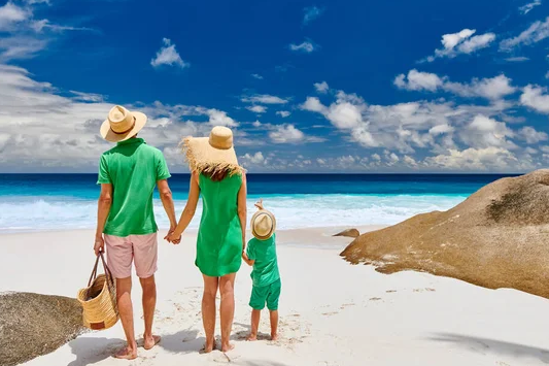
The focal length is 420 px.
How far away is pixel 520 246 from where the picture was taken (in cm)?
574

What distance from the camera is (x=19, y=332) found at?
3962 millimetres

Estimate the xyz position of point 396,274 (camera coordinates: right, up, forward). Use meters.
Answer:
(1.78, -1.34, 6.19)

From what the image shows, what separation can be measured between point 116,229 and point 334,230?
926cm

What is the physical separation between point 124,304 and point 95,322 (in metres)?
0.25

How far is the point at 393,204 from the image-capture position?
2527 cm

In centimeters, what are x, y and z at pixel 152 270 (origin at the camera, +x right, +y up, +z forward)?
(-106, -76, 371)

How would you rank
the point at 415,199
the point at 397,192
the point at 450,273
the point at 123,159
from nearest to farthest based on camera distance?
the point at 123,159 → the point at 450,273 → the point at 415,199 → the point at 397,192

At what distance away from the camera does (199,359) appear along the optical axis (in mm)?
3522

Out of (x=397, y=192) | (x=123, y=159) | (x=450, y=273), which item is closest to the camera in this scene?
(x=123, y=159)

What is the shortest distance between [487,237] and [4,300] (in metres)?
6.05

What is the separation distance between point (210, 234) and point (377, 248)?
4429 millimetres

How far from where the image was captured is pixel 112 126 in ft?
11.6

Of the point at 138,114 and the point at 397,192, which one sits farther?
the point at 397,192

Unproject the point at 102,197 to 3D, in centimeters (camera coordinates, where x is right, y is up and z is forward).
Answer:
(-139, -12, 344)

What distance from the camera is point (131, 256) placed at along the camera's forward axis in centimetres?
360

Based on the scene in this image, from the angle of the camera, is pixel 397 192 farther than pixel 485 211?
Yes

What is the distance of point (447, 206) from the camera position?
83.0 feet

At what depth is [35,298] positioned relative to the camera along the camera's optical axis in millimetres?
4394

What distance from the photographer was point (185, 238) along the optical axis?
34.4 feet

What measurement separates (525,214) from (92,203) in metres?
24.1

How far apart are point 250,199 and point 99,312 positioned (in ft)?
107

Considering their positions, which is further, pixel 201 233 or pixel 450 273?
pixel 450 273
